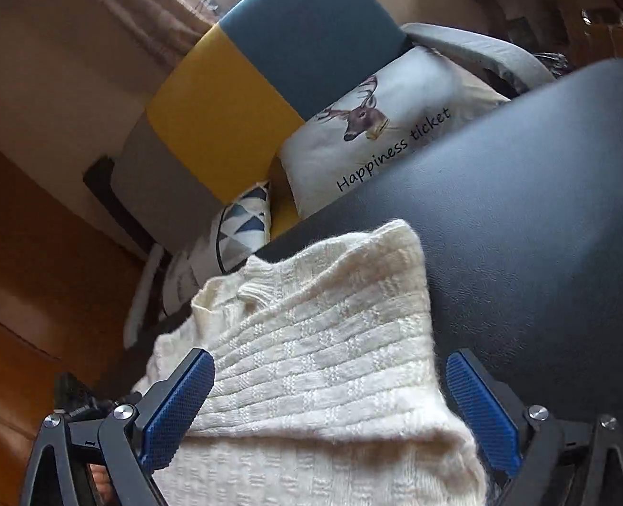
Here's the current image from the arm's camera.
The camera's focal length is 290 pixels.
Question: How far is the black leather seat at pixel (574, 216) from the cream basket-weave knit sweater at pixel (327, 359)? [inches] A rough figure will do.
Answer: Just about 8 inches.

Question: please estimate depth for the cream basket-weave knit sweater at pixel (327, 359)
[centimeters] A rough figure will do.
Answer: Roughly 20 centimeters from the viewpoint.

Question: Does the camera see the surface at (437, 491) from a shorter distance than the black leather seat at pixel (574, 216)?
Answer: yes

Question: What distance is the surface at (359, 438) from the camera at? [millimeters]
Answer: Looks like 150 millimeters.

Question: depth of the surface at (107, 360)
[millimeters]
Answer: Maybe 1113 millimeters.

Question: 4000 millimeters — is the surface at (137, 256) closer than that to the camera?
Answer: yes

